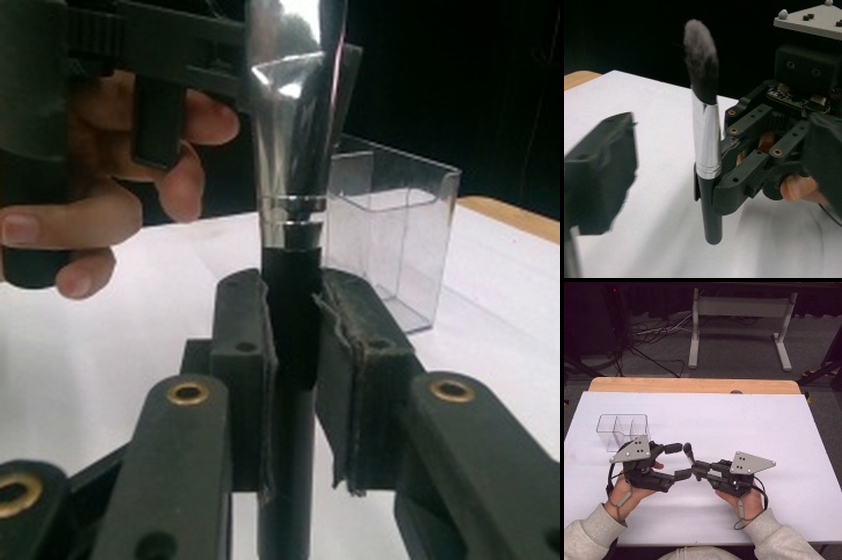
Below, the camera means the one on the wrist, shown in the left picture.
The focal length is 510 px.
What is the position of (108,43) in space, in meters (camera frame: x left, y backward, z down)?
(0.052, -0.150, -0.072)

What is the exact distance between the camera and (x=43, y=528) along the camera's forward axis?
4.6 cm

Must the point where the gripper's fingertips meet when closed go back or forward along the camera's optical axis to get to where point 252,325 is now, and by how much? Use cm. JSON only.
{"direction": "back", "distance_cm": 3.9}

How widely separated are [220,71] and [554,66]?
1434 millimetres

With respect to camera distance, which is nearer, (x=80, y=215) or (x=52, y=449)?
(x=80, y=215)

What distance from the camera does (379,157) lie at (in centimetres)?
34.6

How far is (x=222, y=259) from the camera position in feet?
1.391

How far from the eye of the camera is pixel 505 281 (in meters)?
0.396

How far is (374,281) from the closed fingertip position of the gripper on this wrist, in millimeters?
192

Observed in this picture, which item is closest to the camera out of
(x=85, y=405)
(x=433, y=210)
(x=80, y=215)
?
(x=80, y=215)

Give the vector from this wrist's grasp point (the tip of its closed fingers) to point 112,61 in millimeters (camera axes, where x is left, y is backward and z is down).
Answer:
(53, -41, -75)

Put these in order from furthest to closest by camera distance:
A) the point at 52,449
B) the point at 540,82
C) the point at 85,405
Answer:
the point at 540,82 → the point at 85,405 → the point at 52,449

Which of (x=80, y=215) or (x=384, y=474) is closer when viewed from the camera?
(x=384, y=474)

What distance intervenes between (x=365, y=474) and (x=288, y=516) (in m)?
0.027

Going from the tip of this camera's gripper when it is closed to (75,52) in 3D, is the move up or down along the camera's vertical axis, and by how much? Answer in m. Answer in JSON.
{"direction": "up", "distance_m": 0.078}

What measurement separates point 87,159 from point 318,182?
13.8cm

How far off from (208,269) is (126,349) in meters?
0.121

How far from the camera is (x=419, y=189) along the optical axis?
0.314 meters

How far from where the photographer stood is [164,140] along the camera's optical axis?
17.6 centimetres

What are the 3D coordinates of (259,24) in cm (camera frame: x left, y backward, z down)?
(0.3, -8.0, -4.1)

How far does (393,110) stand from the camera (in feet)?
3.974

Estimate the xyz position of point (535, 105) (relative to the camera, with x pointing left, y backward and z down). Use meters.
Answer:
(-0.660, -1.358, -0.451)

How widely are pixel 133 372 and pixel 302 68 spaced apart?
0.237m

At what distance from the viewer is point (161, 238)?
1.527 feet

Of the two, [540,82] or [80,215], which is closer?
[80,215]

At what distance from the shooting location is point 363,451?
7.6cm
